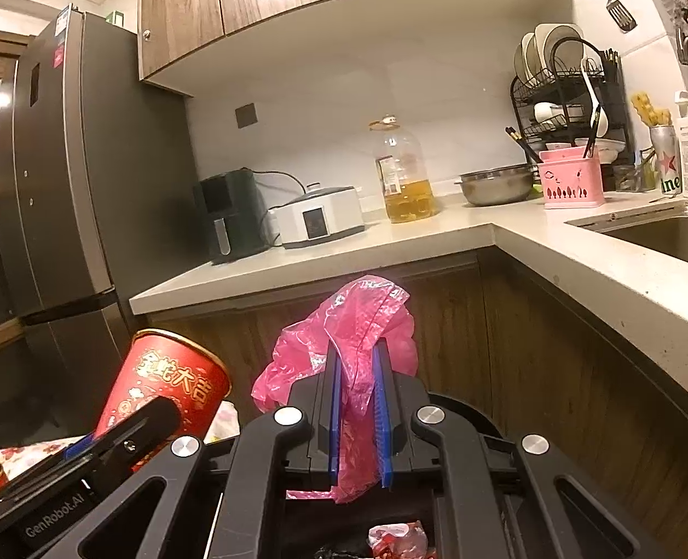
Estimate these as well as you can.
[request] What depth does the camera see the spot at pixel (265,69) at? No need to be exact.
[reply] approx. 46 in
[request] Which of the spot at pixel (506,119) or the spot at pixel (454,232) is the shorter distance from the camera?
[reply] the spot at pixel (454,232)
[request] depth from camera for the spot at pixel (183,253)
No need to be exact.
[reply] approx. 45 in
[request] What distance separates the spot at pixel (253,82) from the camera? No need to be exact.
[reply] approx. 46 in
[request] Identify the one closer to the camera: the spot at pixel (374,471) or the spot at pixel (117,103).
[reply] the spot at pixel (374,471)
